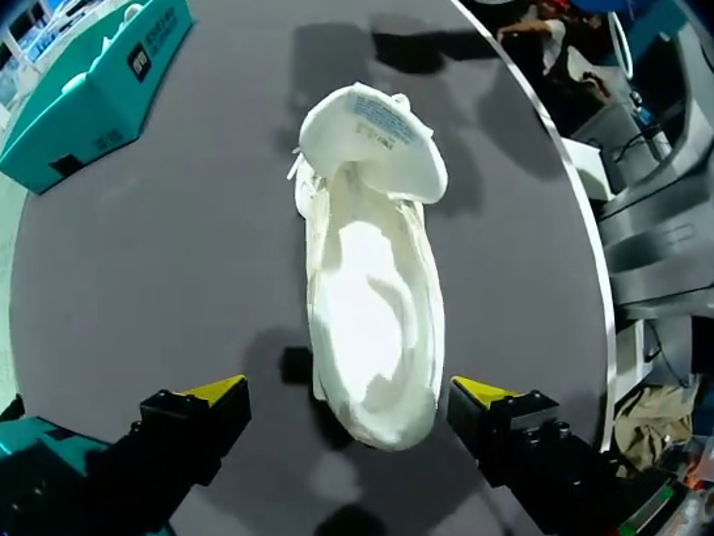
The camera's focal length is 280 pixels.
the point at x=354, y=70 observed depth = 31.2 cm
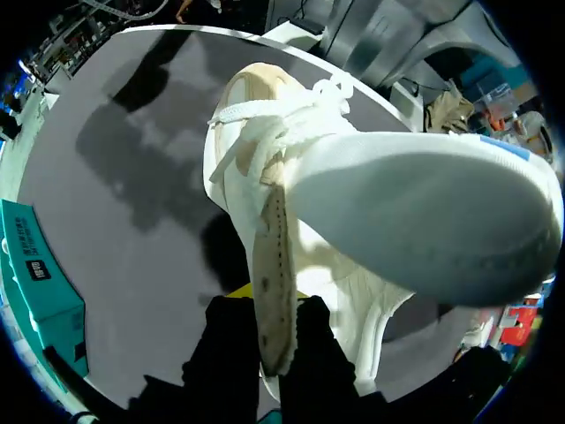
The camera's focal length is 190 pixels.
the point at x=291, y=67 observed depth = 26.8 cm
